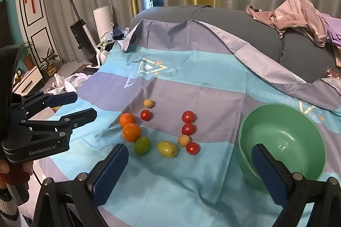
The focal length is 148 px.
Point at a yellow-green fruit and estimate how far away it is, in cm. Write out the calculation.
Position in the image: (167, 149)
Edges: (156, 145), (177, 153)
Size in the image = sqrt((177 - 156)**2 + (153 - 145)**2) = 22 px
Physical size ~ 4.6 cm
Distance = focal length * physical size / size in the image = 148 * 4.6 / 22 = 30.9 cm
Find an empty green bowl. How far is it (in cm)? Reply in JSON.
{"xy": [287, 129], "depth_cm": 30.2}
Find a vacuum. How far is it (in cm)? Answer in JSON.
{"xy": [80, 28], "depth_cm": 93.8}
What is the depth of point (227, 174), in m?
0.25
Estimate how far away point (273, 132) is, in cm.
31.6
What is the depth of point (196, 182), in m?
0.24
